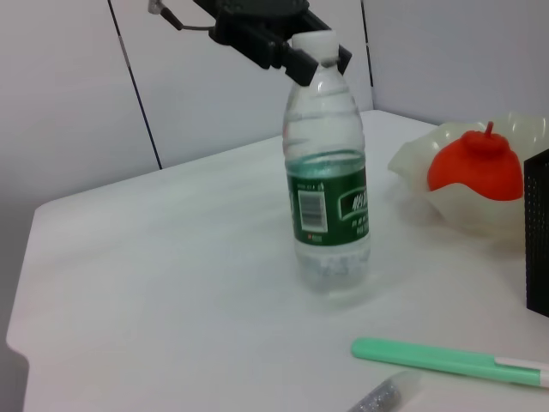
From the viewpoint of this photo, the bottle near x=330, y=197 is 15 inches away.
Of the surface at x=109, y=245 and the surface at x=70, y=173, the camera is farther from the surface at x=70, y=173.
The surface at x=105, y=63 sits 32 inches from the camera.
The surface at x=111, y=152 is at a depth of 33 inches.
